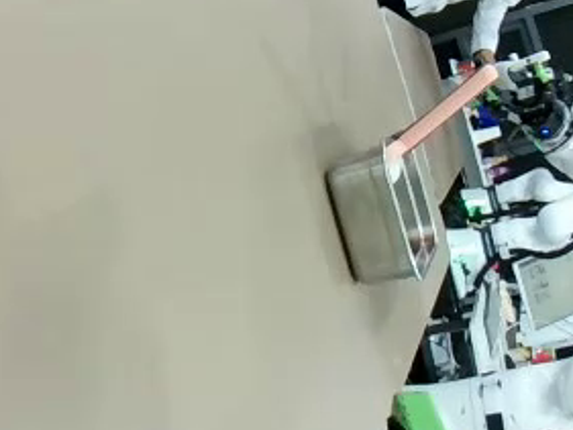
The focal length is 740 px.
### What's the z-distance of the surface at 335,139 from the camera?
Roughly 697 mm.

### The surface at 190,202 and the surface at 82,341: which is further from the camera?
I'd go with the surface at 190,202.

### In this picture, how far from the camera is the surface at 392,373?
About 696 mm.

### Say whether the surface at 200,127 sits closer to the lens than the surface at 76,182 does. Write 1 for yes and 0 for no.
0

